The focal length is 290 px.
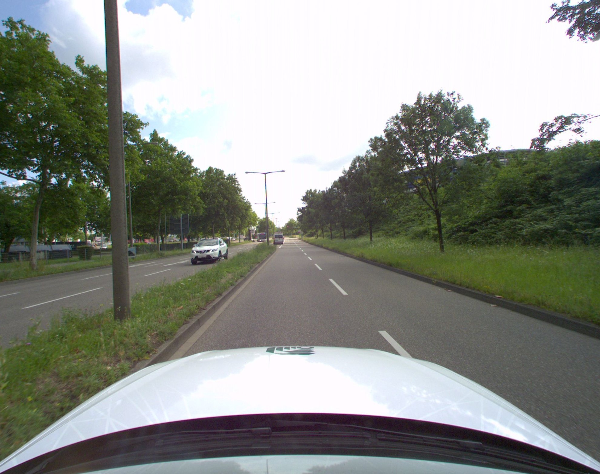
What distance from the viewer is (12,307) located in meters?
7.18

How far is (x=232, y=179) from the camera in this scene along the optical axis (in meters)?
55.5

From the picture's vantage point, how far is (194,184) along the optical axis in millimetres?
32015

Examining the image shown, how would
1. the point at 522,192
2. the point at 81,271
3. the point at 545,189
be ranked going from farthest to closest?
the point at 522,192 > the point at 545,189 > the point at 81,271

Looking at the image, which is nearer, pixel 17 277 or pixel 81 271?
pixel 17 277

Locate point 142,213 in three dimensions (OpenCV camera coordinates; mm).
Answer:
(-17018, -2474, 30686)

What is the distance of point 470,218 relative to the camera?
2097 centimetres

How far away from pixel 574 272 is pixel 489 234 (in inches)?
359

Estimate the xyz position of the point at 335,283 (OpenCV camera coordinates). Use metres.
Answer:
(1.13, 1.49, 9.72)

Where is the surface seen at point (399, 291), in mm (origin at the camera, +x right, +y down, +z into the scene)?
(2712, 1481, 8201)

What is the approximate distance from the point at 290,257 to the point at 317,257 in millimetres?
2004

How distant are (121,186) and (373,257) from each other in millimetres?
16621

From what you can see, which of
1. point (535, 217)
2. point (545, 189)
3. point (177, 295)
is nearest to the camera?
point (177, 295)

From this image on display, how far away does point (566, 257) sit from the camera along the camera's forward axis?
9.46 meters

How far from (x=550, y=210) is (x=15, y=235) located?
4953 cm

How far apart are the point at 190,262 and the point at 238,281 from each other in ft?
40.4

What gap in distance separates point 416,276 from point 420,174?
8.91 meters

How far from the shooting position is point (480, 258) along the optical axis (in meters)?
11.4

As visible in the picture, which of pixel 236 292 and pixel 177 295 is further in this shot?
pixel 236 292

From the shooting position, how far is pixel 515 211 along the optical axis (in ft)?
59.8

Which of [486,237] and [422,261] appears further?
[486,237]

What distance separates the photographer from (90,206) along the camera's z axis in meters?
20.5

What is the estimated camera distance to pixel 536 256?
442 inches
